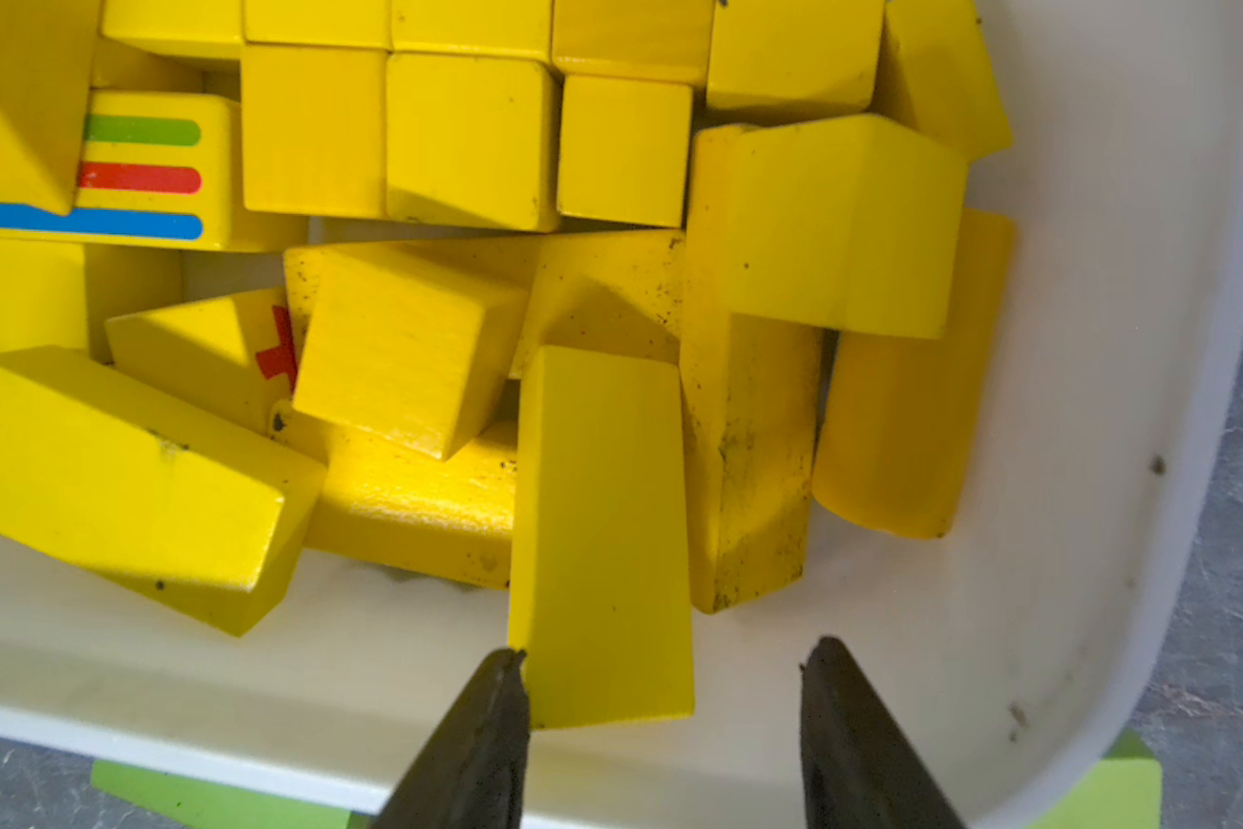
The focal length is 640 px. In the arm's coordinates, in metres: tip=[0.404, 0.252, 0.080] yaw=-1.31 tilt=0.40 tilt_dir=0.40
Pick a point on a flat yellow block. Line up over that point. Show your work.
Flat yellow block: at (598, 535)
Spot straight below the gripper: (663, 664)
Offset right in the picture ≈ -0.012 m
Offset up in the picture ≈ 0.019 m
Picture right, in the arm's axes = (cos(yaw), sin(yaw)) = (cos(-1.31), sin(-1.31)) = (0.258, -0.966)
Picture up, in the arm's axes = (-sin(yaw), cos(yaw)) = (0.966, 0.258)
Move = offset right * picture right + offset up * picture up = -0.012 * (0.258, -0.966) + 0.019 * (0.966, 0.258) = (0.015, 0.016) m
New position = tip + move = (0.404, 0.252) + (0.015, 0.016) = (0.419, 0.268) m
Distance to move = sqrt(0.015^2 + 0.016^2) = 0.022 m
Lined up already (within 0.02 m)? 0.022 >= 0.02, so no
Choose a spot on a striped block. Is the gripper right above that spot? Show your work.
Striped block: at (142, 178)
Spot straight below the gripper: (663, 664)
Offset right in the picture ≈ -0.106 m
Offset up in the picture ≈ 0.076 m
Picture right, in the arm's axes = (cos(yaw), sin(yaw)) = (cos(-1.31), sin(-1.31)) = (0.258, -0.966)
Picture up, in the arm's axes = (-sin(yaw), cos(yaw)) = (0.966, 0.258)
Move = offset right * picture right + offset up * picture up = -0.106 * (0.258, -0.966) + 0.076 * (0.966, 0.258) = (0.046, 0.122) m
New position = tip + move = (0.404, 0.252) + (0.046, 0.122) = (0.450, 0.374) m
Distance to move = sqrt(0.046^2 + 0.122^2) = 0.130 m
Lined up (within 0.02 m)? 0.130 >= 0.02, so no
